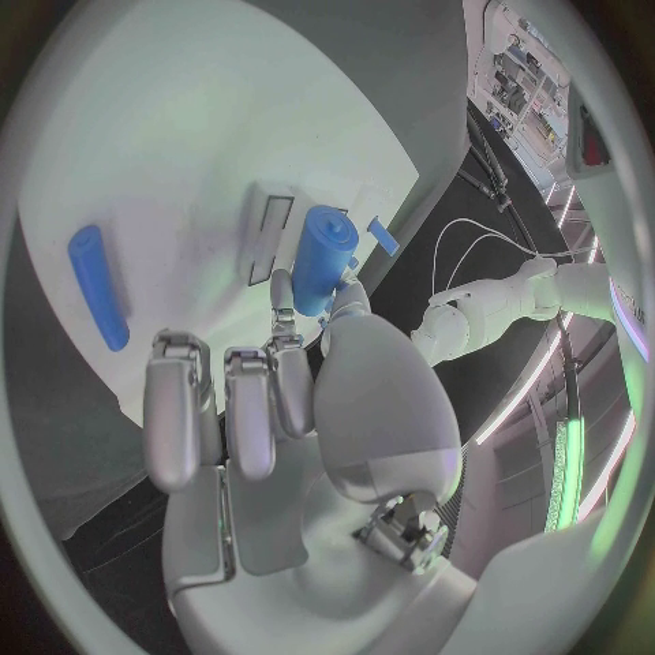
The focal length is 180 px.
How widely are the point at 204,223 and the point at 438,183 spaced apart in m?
0.54

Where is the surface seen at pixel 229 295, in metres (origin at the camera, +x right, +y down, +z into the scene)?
(-0.069, -0.019, 0.130)

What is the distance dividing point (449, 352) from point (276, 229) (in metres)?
0.34

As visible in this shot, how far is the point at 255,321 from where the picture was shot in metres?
0.19

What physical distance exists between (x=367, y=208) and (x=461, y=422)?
1.11 m

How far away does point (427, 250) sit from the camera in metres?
0.61

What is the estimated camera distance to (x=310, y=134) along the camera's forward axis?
0.08m

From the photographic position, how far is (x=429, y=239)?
0.60 metres

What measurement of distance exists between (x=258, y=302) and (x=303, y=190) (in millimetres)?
92

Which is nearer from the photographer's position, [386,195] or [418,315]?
[386,195]

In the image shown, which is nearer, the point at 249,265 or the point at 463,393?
the point at 249,265

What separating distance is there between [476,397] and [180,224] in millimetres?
1173

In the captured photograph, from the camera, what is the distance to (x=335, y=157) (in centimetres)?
11.0

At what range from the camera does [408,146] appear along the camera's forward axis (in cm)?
16.1

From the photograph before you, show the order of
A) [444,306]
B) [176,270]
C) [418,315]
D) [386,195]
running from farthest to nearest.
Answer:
1. [418,315]
2. [444,306]
3. [386,195]
4. [176,270]

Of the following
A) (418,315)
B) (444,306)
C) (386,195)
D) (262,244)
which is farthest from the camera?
(418,315)

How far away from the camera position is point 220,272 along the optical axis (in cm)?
10.8

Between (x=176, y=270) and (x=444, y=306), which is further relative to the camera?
(x=444, y=306)

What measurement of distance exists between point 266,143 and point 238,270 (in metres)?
0.07

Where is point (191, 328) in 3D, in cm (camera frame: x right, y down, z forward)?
(-9.5, 0.1, 11.7)

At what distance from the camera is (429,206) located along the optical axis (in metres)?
0.47

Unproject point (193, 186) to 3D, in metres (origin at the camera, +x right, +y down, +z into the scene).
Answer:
(-0.056, -0.050, 0.061)

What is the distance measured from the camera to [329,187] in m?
0.13
